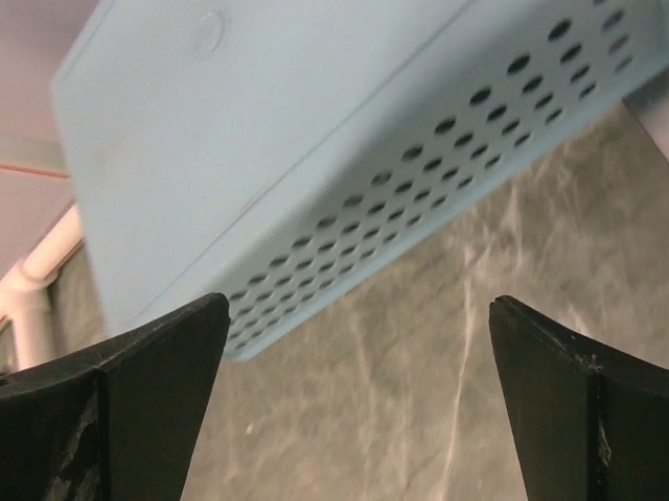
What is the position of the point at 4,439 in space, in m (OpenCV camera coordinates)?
(-0.044, 0.026, 0.065)

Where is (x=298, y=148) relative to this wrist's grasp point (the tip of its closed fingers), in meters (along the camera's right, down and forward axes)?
(-0.021, -0.054, 0.014)

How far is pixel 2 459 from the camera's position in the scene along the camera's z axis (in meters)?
0.065

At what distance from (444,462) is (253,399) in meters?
0.130

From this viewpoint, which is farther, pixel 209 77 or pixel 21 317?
pixel 21 317

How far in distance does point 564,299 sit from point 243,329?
158 millimetres

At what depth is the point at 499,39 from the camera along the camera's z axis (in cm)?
12.2

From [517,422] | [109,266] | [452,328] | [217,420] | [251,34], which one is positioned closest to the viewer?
[517,422]

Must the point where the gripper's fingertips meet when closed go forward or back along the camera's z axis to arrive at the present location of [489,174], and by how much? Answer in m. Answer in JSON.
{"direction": "forward", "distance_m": 0.039}

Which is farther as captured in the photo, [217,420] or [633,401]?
[217,420]

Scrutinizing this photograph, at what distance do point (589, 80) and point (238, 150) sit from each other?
13.3cm

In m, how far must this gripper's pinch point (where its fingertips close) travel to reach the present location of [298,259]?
0.054

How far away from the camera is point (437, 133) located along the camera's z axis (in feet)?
0.490

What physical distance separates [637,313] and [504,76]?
105mm

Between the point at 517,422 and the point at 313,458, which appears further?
the point at 313,458

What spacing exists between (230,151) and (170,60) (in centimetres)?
6.7

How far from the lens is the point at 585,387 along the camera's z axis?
78 millimetres

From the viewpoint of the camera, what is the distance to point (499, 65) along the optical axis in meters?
0.130

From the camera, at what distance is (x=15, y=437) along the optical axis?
0.220 ft

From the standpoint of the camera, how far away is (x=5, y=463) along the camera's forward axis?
0.216ft

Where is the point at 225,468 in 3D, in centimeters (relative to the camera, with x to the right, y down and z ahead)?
(-7.0, 14.1, 30.1)

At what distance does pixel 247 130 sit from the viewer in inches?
7.08

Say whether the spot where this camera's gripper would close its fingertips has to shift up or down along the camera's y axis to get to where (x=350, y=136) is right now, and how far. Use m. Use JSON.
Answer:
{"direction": "up", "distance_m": 0.056}

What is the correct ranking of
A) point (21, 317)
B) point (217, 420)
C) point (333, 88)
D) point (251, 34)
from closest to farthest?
point (333, 88)
point (251, 34)
point (217, 420)
point (21, 317)

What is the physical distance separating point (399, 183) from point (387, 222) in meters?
0.030

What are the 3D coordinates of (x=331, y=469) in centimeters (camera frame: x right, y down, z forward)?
(-0.1, 12.0, 24.8)

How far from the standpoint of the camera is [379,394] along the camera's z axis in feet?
0.762
